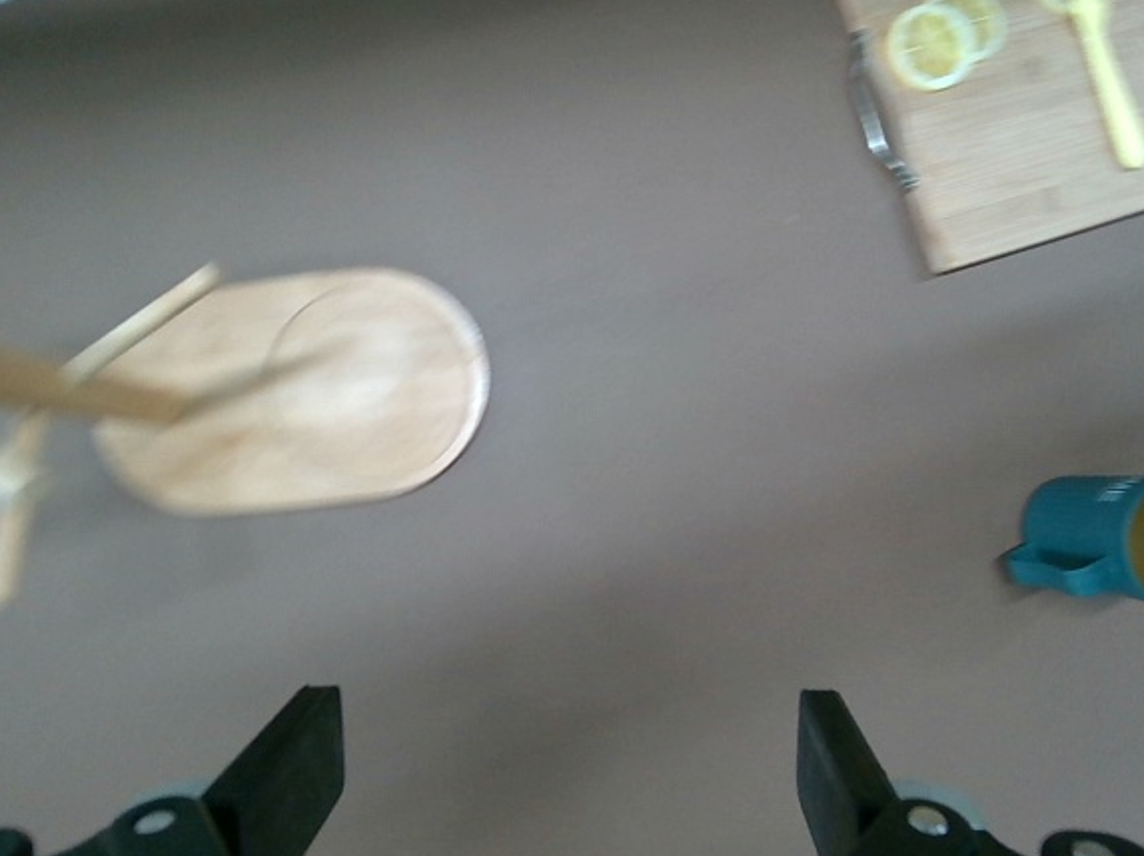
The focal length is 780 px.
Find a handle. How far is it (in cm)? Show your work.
Pixel: (859, 72)
Edges: (851, 41), (902, 190)
Apparent span = √((902 - 851)² + (190 - 41)²) = 157 px
Actual span ≈ 11.1 cm
Distance = focal length · actual span / apparent span = 780 · 11.1 / 157 = 55.1 cm
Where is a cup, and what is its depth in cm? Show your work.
Pixel: (1089, 547)
Edges: (1118, 593), (1134, 478)
Apparent span = √((1134 - 1118)² + (593 - 478)²) = 116 px
Actual span ≈ 7.1 cm
Distance = focal length · actual span / apparent span = 780 · 7.1 / 116 = 47.7 cm
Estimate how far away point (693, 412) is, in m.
0.507
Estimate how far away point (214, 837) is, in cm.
10.1
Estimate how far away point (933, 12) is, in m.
0.533
